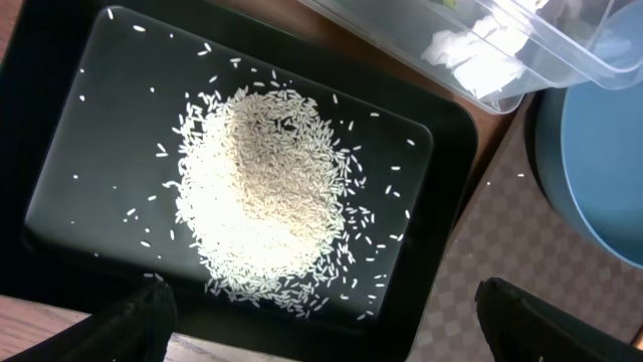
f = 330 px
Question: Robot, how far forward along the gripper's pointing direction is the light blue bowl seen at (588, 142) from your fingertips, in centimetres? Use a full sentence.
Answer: The remaining forward travel before the fingers are even with the light blue bowl seen at (588, 142) is 19 cm.

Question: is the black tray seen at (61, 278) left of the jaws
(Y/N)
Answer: Y

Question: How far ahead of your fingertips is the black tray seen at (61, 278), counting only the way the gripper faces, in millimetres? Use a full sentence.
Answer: Only counting the approach direction, the black tray seen at (61, 278) is forward of the fingertip plane by 82 mm.

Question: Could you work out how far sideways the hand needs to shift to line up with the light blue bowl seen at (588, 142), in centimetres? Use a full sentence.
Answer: I need to move sideways to line up with the light blue bowl seen at (588, 142), and the move is 23 cm right.

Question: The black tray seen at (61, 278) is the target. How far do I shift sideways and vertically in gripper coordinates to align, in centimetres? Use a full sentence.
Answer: To line the gripper up with the black tray seen at (61, 278) in its own frame, it should move 16 cm left and 7 cm down.

